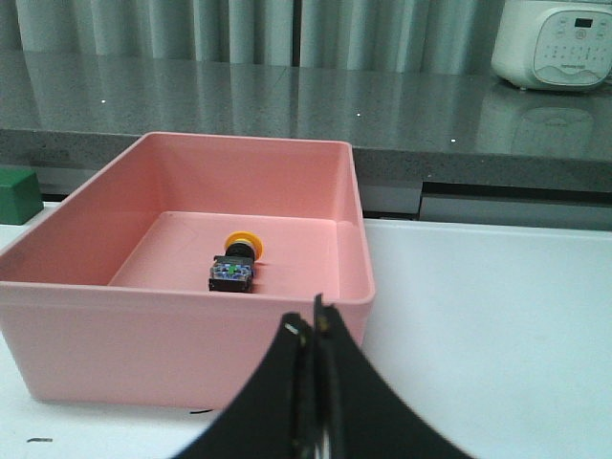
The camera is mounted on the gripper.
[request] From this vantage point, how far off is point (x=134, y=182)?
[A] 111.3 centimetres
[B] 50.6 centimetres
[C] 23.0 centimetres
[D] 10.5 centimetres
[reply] B
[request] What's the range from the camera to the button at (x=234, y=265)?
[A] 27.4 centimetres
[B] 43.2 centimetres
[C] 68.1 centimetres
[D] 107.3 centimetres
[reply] B
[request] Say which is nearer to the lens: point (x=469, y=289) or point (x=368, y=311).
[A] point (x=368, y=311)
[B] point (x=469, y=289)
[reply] A
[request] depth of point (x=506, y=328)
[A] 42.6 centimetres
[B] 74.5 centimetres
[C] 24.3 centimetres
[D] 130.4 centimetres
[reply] A
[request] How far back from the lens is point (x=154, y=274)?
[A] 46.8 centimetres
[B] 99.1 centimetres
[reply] A
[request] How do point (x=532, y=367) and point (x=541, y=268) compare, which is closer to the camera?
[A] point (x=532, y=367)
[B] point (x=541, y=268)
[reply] A
